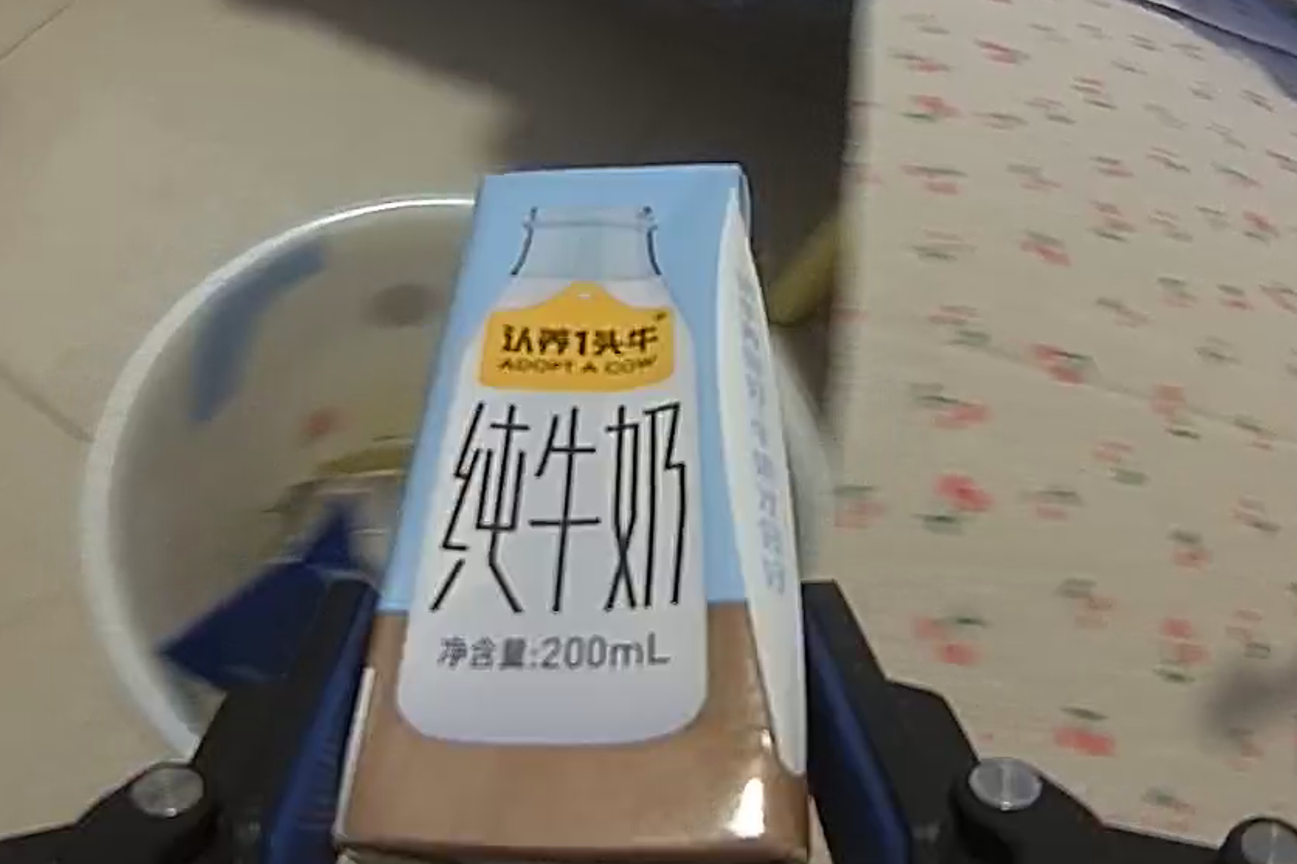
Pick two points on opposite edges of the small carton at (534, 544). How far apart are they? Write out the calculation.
Real span ≈ 4.5 cm
Edge pixels: (394, 544), (793, 544)
Apparent span = 793 − 394 = 399 px
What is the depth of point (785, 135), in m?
0.77
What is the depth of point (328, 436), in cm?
32.8
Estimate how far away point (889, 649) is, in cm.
20.3
